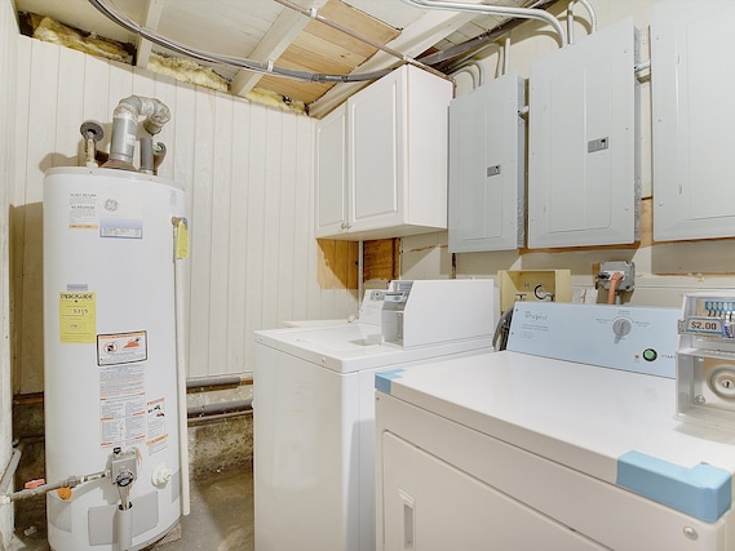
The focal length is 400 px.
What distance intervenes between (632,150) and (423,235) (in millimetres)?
1236

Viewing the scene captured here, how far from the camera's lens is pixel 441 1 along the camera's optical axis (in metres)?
1.62

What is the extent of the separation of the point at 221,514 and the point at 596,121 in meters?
2.50

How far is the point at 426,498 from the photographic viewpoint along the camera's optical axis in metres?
0.90

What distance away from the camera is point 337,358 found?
4.00ft

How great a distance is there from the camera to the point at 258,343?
66.8 inches

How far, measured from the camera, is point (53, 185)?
1626mm

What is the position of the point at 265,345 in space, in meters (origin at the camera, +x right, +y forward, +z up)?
(-0.42, 1.65, -0.29)

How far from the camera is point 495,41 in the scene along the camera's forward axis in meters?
2.02

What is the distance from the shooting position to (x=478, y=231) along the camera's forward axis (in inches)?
76.6

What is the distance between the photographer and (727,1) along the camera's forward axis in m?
1.18

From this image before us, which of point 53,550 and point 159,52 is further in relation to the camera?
point 159,52

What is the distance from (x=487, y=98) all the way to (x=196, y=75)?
5.61 ft

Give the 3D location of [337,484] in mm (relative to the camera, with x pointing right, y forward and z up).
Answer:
(-89, 1212, -636)

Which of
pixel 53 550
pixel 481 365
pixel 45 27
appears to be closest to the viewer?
pixel 481 365

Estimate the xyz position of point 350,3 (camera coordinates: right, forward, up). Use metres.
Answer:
(-0.08, 1.85, 1.26)

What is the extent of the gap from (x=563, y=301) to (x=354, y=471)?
102 cm

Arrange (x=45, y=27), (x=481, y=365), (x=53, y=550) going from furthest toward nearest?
(x=45, y=27), (x=53, y=550), (x=481, y=365)

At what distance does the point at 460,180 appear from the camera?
6.69ft

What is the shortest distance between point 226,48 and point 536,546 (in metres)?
2.57

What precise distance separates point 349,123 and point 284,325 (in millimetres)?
1290

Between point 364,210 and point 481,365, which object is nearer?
point 481,365
